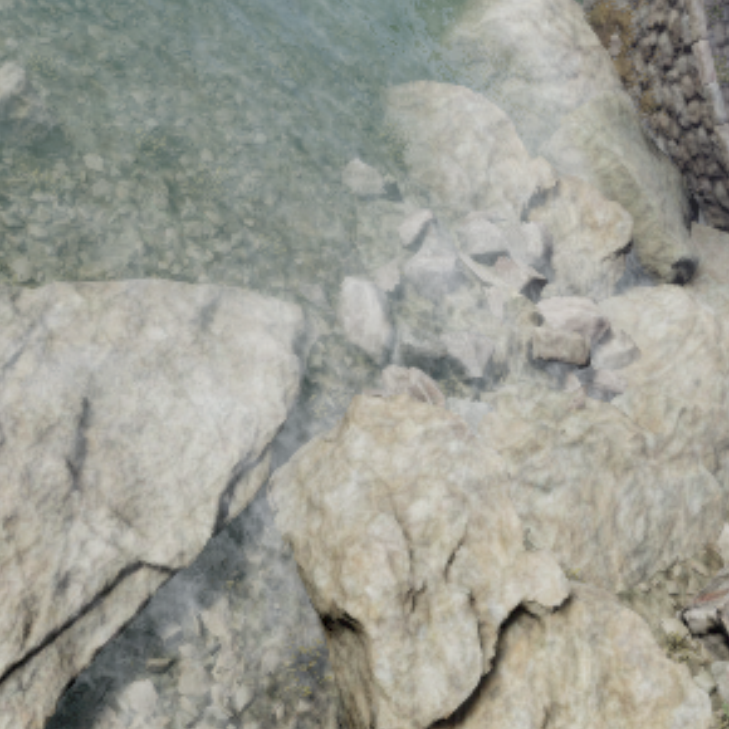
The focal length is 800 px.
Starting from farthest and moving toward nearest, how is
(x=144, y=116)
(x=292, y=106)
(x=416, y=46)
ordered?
(x=416, y=46)
(x=292, y=106)
(x=144, y=116)

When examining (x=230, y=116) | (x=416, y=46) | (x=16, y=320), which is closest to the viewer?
(x=16, y=320)

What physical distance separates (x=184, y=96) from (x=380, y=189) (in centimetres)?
267

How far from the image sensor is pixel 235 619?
6717mm

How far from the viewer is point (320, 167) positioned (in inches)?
399

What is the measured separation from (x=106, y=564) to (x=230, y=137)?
5.51 m

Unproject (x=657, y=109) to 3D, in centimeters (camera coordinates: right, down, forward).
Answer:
(509, -445, 1344)

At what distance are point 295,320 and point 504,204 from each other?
160 inches

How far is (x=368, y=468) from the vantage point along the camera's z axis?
21.6ft

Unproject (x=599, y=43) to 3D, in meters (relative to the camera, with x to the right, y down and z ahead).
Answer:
(4.12, -5.63, 13.53)

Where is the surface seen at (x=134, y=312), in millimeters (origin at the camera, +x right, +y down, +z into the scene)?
(-2075, -494, 7394)

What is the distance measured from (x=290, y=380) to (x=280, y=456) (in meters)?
0.71

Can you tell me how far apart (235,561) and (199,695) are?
109cm

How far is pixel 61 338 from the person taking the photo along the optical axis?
6.94 meters

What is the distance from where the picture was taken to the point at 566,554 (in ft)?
27.6

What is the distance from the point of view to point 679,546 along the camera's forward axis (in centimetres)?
927

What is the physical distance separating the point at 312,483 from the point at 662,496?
470 centimetres

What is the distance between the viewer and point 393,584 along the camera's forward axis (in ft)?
18.9

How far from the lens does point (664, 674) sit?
18.4 ft

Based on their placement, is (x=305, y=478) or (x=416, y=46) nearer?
(x=305, y=478)

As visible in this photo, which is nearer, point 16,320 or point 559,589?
point 559,589

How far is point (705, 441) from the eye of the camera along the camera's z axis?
10.3 metres
